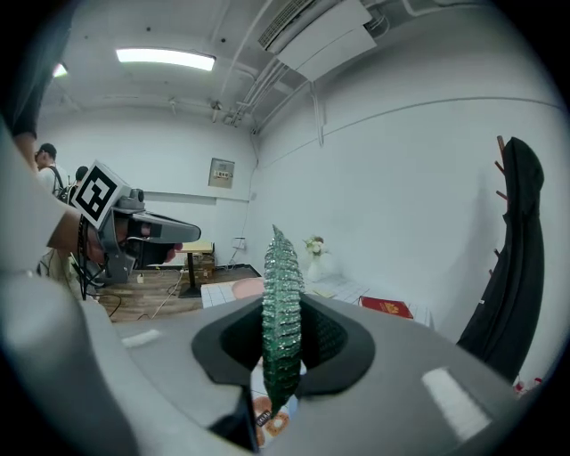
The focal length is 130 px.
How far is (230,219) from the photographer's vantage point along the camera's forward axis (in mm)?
2580

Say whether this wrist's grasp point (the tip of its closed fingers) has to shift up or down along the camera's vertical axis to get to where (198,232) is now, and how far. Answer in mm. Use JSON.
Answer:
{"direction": "up", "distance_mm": 48}

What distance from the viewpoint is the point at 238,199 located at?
2.616 metres

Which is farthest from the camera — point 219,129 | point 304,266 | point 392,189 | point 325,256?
point 219,129

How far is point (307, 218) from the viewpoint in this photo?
1424 mm

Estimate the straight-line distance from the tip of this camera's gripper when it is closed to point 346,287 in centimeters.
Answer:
94.4

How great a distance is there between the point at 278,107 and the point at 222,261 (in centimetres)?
302.2

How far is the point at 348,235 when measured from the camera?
1.033 metres

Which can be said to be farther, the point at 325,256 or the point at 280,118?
the point at 280,118

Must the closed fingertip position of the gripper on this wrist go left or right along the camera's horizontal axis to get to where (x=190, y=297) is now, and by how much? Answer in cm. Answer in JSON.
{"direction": "left", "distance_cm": 126.8}

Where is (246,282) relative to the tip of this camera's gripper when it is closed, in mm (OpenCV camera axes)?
(-228, 281, 682)

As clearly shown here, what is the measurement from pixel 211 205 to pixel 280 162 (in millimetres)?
1509

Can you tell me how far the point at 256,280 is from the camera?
0.816m

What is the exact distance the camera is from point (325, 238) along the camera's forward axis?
1.227m

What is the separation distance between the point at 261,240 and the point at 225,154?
1.827 meters

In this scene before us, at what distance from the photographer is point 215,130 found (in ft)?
6.970

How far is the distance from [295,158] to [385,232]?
136.5cm

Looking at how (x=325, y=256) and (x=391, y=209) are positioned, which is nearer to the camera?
(x=391, y=209)

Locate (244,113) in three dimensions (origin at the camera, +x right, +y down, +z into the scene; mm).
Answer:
(-738, -2151, 2006)

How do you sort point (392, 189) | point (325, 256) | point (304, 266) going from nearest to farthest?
point (392, 189) < point (325, 256) < point (304, 266)

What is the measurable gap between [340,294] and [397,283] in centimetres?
39.9

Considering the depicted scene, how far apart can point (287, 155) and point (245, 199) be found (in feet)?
4.342

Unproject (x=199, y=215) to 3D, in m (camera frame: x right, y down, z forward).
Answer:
(-1.577, -0.258, 2.257)

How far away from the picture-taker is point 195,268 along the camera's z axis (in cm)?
207.2

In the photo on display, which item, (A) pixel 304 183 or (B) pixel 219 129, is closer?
(A) pixel 304 183

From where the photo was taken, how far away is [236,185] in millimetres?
2551

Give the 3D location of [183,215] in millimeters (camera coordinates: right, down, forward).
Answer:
(-1811, -235, 2108)
